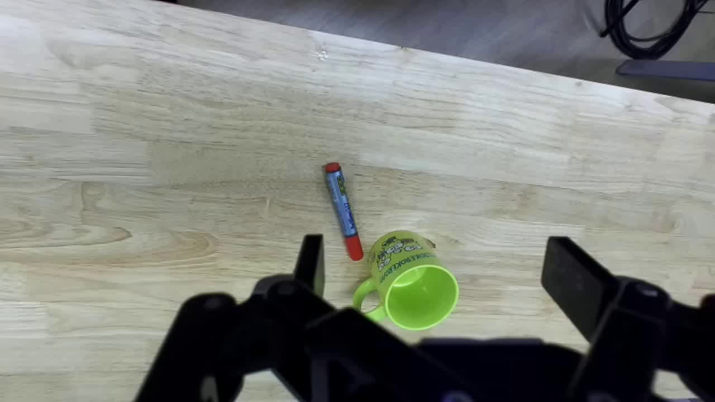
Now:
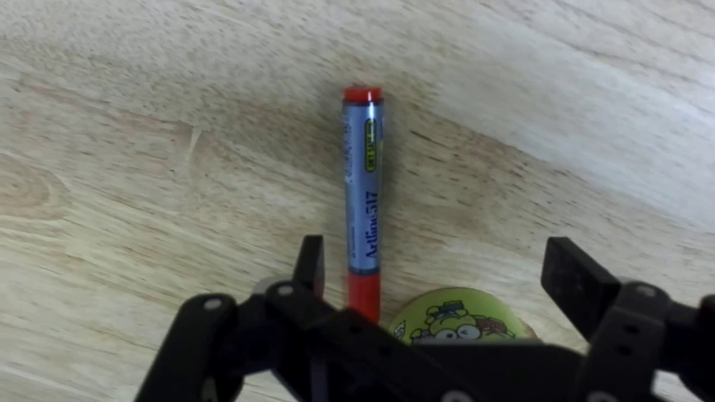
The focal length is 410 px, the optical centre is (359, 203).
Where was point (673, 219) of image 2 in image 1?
[468, 178]
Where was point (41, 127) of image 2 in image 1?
[203, 215]
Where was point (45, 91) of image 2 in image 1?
[203, 200]
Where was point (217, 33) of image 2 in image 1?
[269, 159]
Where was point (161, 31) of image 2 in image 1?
[247, 164]
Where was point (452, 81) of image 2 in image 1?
[364, 151]
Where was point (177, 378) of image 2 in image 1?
on the gripper
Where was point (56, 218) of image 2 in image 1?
[213, 253]
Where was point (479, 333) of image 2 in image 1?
[402, 244]
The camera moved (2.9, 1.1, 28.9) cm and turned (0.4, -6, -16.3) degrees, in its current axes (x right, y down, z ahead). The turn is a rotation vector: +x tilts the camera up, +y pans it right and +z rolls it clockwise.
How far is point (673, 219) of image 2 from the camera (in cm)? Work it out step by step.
In image 1: (468, 178)
Lens distortion: small
With the camera's turn undone = (468, 178) rotated by (-0.4, 6, 16.3) degrees = (517, 219)
Shift in x = 517 - 673 = -156 px
Pixels from centre = 517 - 359 = 158 px
Depth = (focal length * move right - pixels from centre * move ahead) / shift = (410 * 2.9 - 158 * 28.9) / (-156) = (1189 - 4566.2) / (-156) = -3377.2 / (-156) = 21.6 cm
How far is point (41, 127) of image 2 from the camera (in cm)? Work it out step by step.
In image 1: (203, 215)
Lens distortion: small
With the camera's turn undone = (203, 215) rotated by (-0.4, 6, 16.3) degrees = (252, 181)
Shift in x = 252 - 41 = 211 px
Pixels from centre = 252 - 359 = -107 px
Depth = (focal length * move right - pixels from centre * move ahead) / shift = (410 * 2.9 - (-107) * 28.9) / 211 = (1189 - (-3092.3)) / 211 = 4281.3 / 211 = 20.3 cm
